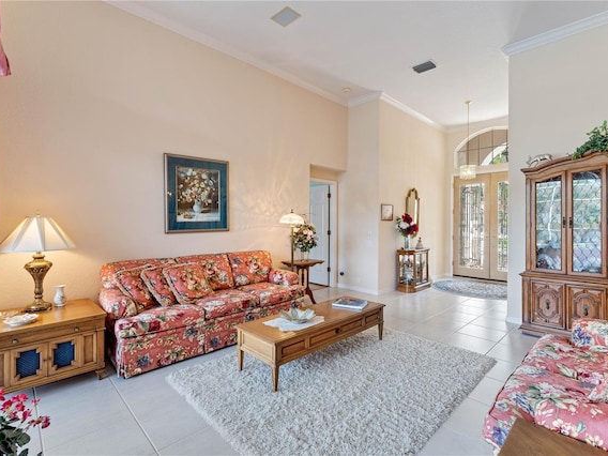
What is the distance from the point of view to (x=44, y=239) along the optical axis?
2806mm

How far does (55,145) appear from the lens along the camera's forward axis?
326 cm

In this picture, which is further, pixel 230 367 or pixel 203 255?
pixel 203 255

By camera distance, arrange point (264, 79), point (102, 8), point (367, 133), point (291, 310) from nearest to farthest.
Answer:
point (291, 310) → point (102, 8) → point (264, 79) → point (367, 133)

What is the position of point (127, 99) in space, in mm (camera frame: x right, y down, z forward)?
(-1987, -1460, 3711)

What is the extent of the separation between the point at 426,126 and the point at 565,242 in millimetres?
4387

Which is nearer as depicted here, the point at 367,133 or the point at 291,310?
the point at 291,310

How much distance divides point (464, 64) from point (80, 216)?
5.40 m

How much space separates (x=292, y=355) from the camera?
8.57 feet

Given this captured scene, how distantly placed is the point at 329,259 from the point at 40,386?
15.6 feet

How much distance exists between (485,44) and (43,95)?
16.9 feet

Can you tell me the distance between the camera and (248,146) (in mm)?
4855

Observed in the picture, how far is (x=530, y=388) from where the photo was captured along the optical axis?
165cm

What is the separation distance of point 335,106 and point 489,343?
4752mm

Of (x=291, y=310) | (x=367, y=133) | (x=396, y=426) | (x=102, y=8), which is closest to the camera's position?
(x=396, y=426)

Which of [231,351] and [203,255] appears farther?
[203,255]

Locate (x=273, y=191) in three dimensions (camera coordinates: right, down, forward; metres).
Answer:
(-0.48, -0.60, 5.21)

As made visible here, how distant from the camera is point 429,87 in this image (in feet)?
18.2

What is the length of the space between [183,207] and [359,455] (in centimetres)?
336

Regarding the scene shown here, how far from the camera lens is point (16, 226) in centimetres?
304

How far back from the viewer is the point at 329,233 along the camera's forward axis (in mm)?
6625

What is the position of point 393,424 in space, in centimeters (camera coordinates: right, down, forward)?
(60, 130, 211)

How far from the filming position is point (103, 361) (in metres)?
2.84
